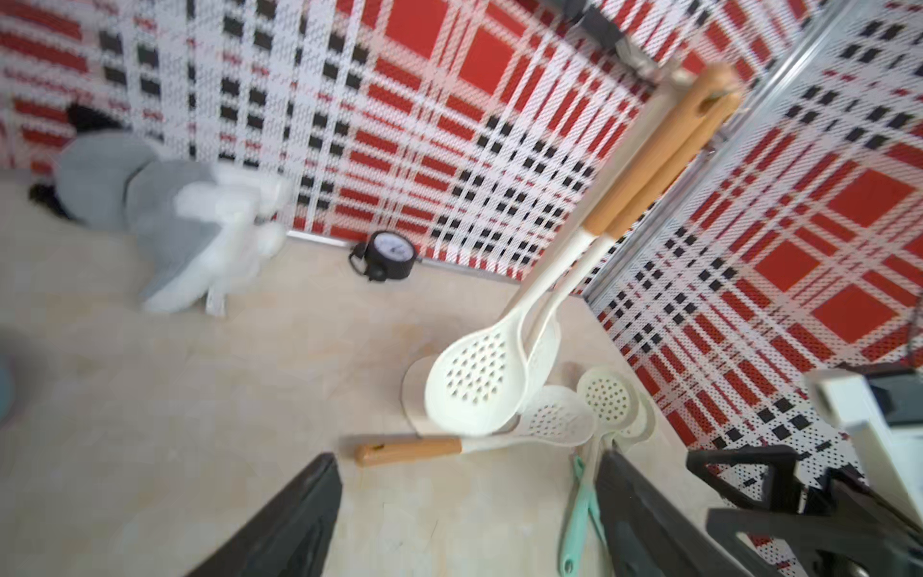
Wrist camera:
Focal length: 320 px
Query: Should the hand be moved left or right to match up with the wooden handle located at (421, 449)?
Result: left
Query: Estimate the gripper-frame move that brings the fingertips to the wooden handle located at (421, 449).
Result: left 4.9 centimetres, then down 22.2 centimetres, then forward 17.7 centimetres
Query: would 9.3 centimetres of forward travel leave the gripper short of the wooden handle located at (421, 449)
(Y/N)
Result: Y
